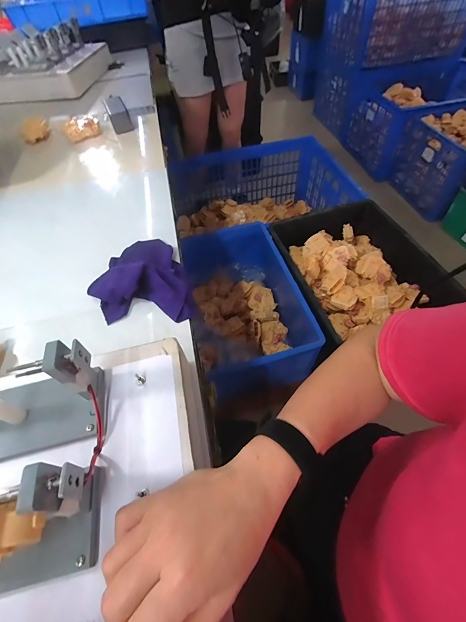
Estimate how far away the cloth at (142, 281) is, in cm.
45.4
